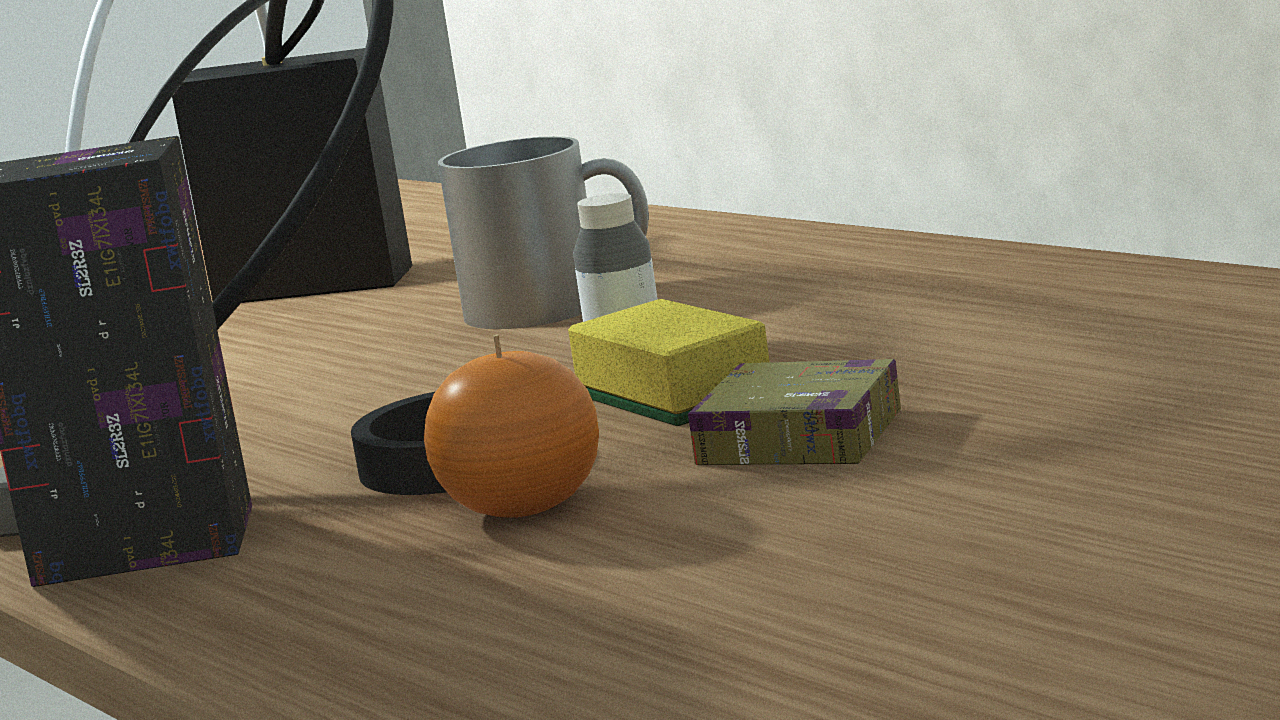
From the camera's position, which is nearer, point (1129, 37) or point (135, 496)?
point (135, 496)

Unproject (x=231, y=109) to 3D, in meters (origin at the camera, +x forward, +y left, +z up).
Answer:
(1.441, 0.272, 0.167)

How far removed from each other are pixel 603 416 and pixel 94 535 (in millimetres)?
269

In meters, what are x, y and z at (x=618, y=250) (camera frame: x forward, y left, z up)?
(1.182, 0.012, 0.060)

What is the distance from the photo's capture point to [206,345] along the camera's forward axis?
38.59 inches

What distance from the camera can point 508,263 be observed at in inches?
51.08

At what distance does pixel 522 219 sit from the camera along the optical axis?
4.233 ft

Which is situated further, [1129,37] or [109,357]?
[1129,37]

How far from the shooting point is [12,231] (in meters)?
0.934

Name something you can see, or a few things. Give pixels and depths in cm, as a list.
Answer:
- bottle [611, 257]: 118.1 cm
- mug [522, 227]: 129.1 cm

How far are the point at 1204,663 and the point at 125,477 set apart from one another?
1.587 ft

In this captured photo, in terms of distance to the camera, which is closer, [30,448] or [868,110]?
[30,448]

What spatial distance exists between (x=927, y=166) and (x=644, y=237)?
390 mm

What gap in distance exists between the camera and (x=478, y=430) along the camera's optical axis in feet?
3.083

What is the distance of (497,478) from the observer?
94.2cm

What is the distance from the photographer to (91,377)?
0.953 meters

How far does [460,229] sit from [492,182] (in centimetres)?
4.1

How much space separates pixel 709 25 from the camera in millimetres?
1657
